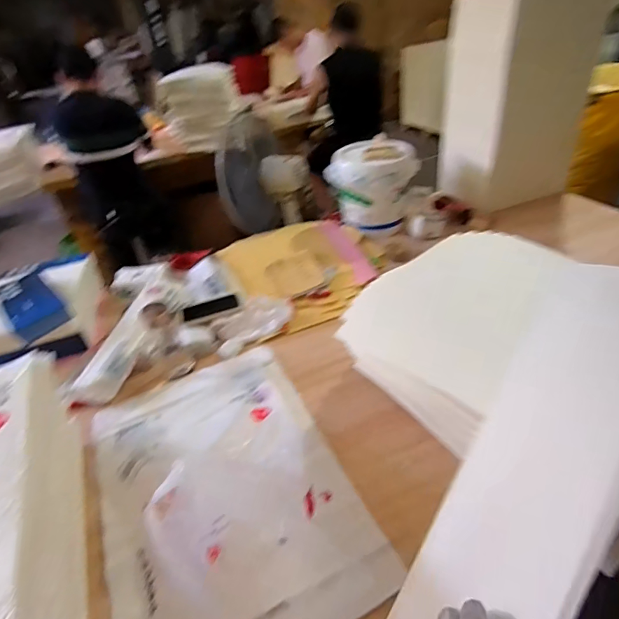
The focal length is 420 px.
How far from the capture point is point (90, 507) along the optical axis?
2.370 ft

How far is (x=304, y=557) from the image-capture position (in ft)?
2.04

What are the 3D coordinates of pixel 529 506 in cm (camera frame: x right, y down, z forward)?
(21.2, 19.0, 40.0)

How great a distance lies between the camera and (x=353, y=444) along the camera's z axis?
773 millimetres

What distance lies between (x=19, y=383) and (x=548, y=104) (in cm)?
157.4

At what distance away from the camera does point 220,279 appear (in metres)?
1.21

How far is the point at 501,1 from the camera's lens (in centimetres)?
118.5

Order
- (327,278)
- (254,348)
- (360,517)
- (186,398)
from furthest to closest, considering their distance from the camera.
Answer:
(327,278) → (254,348) → (186,398) → (360,517)

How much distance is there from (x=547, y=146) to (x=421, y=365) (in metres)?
1.08

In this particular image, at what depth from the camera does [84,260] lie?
4.079 feet

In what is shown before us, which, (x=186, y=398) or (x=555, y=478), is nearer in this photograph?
(x=555, y=478)

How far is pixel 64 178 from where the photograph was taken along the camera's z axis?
2065 millimetres

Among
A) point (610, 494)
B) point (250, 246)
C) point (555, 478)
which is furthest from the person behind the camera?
point (250, 246)

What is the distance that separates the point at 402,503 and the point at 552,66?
1326 millimetres

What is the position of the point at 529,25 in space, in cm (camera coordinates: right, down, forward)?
(63.4, -81.7, 119.7)

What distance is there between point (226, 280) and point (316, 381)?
460 millimetres

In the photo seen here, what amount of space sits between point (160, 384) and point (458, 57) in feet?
4.48

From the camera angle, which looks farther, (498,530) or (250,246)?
(250,246)

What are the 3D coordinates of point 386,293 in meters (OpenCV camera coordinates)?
(0.146, -0.030, 0.792)

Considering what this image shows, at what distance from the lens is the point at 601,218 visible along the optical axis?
1.36m

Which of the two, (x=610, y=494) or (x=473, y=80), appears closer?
(x=610, y=494)

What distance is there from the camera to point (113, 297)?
1209mm

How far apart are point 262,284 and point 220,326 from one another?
206 millimetres
